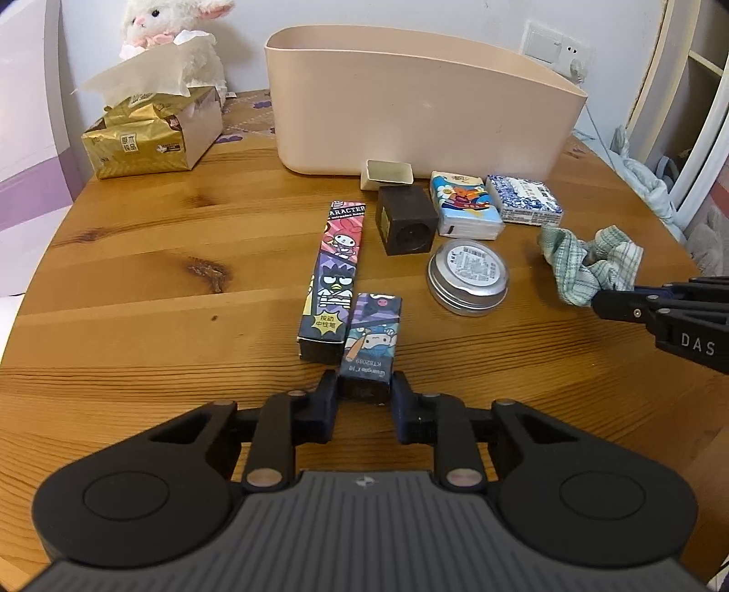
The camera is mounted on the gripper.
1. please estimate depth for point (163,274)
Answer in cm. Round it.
21 centimeters
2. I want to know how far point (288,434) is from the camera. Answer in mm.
78 millimeters
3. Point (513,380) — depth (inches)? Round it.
7 inches
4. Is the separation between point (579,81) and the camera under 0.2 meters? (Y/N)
N
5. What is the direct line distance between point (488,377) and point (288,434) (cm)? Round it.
14 centimeters
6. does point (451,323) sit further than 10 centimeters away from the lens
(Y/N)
Y
